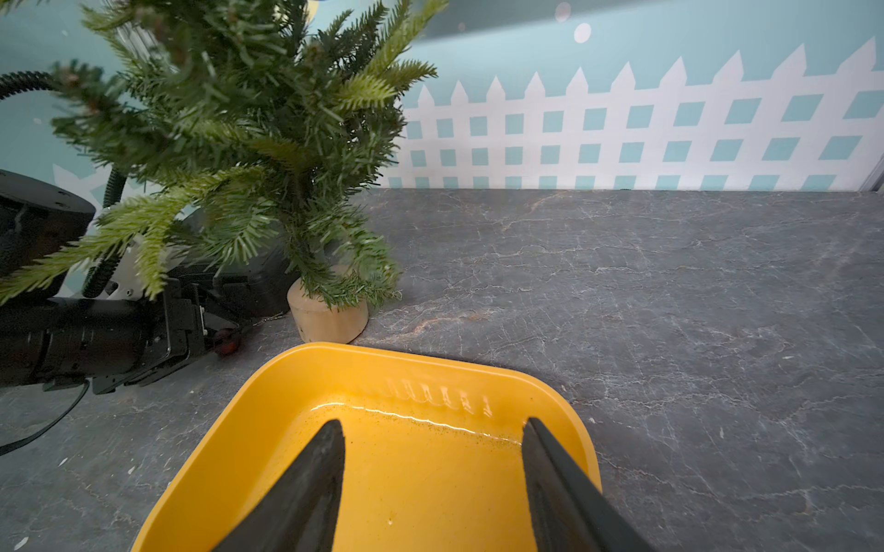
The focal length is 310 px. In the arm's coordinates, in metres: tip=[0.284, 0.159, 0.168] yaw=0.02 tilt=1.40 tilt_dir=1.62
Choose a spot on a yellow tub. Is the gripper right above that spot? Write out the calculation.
Yellow tub: at (431, 416)
Going straight down, the gripper lands: below the image
Gap right in the image ≈ -0.029 m
Gap up in the image ≈ 0.094 m
Image right, in the arm's axes = (cos(yaw), sin(yaw)) = (cos(0.02), sin(0.02)) = (1.000, 0.020)
Image up, in the arm's axes = (-sin(yaw), cos(yaw)) = (-0.020, 1.000)
Move = gap right × image right + gap up × image up = -0.029 × (1.000, 0.020) + 0.094 × (-0.020, 1.000) = (-0.031, 0.093) m
Goal = tip + move = (0.284, 0.159) + (-0.031, 0.093) = (0.253, 0.252) m
Distance to move = √((-0.031)² + 0.093²) = 0.098 m
Lined up (within 0.02 m)? 0.098 ≥ 0.02, so no
